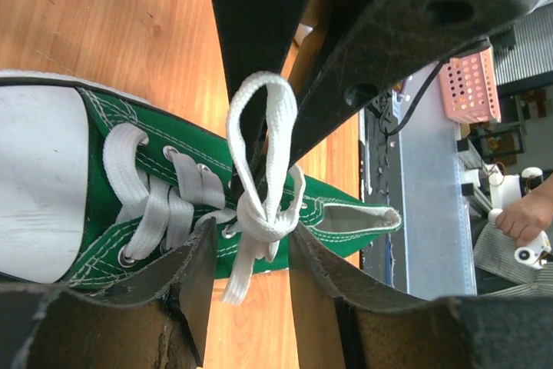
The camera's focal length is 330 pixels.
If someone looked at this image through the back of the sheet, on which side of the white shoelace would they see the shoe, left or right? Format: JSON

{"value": "right"}

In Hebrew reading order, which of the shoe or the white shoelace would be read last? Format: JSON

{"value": "the shoe"}

